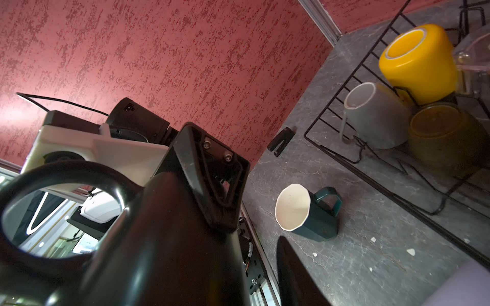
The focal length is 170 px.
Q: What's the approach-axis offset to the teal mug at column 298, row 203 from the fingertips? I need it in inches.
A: 8.4 in
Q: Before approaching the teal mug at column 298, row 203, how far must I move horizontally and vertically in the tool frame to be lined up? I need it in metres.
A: 0.117 m to the right, 0.167 m down
